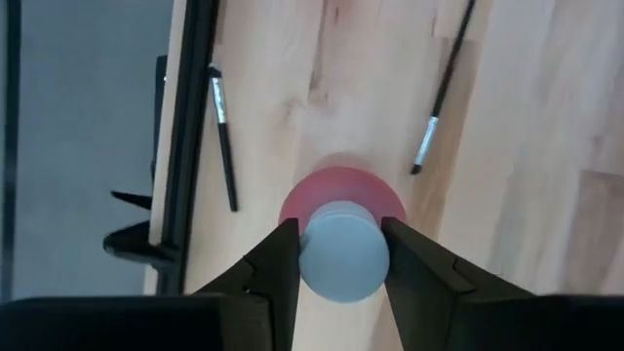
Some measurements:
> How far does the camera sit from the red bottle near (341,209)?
0.098 meters
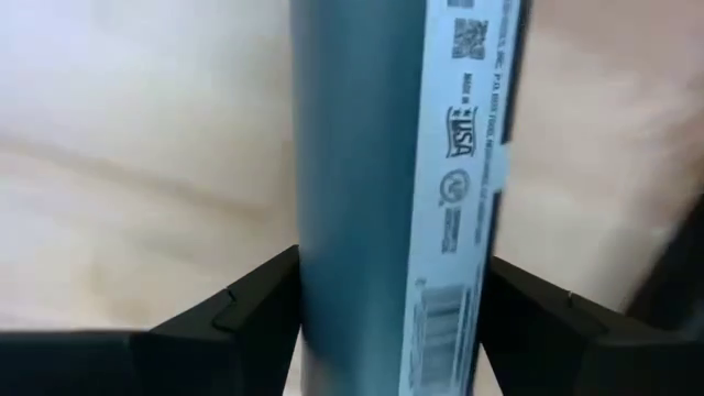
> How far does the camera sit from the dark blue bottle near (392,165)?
0.058 meters
